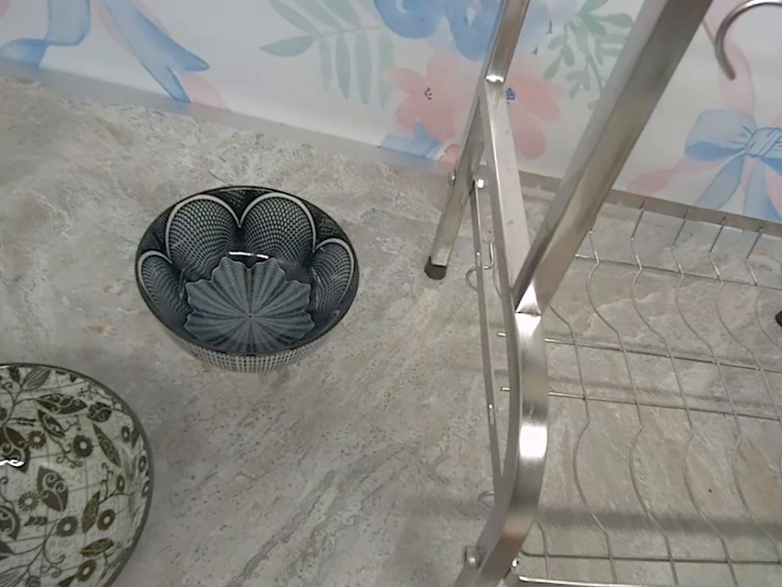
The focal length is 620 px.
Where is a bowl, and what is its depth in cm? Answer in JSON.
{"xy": [247, 274], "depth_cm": 38.5}
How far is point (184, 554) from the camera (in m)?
0.298
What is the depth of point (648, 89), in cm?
17.1
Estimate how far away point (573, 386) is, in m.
0.428
